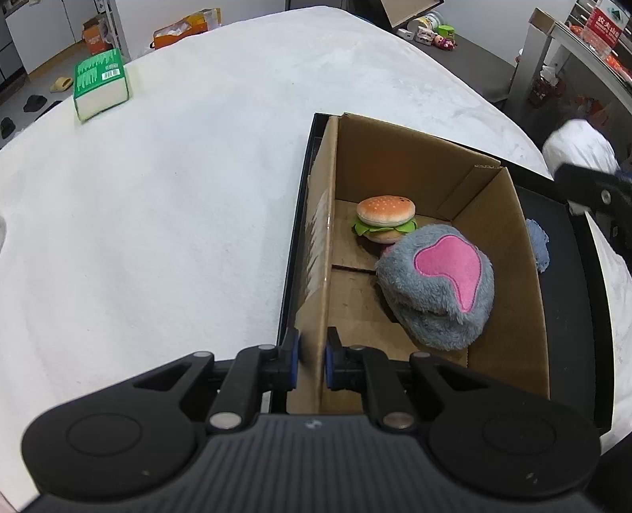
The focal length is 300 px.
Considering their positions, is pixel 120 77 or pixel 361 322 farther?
pixel 120 77

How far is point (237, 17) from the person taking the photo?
1.037 meters

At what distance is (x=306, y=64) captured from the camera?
14.87 inches

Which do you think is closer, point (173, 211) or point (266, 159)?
point (173, 211)

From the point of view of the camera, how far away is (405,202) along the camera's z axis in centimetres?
21.1

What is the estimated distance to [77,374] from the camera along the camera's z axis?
6.89 inches

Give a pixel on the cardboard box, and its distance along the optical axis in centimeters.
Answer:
(400, 153), 19.1 centimeters

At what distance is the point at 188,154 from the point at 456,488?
0.332m

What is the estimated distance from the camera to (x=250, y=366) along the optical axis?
8.2 centimetres

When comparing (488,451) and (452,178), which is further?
(452,178)

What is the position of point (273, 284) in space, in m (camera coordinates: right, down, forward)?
(-0.033, 0.021, 0.227)

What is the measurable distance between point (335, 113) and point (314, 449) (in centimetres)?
34.8

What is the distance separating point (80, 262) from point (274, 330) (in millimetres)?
205

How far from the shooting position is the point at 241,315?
0.701 feet

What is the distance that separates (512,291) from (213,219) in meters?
0.244

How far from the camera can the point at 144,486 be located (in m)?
0.032

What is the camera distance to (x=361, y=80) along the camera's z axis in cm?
36.7

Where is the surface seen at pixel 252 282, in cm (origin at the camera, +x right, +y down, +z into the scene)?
(-4.9, 2.0, 22.6)
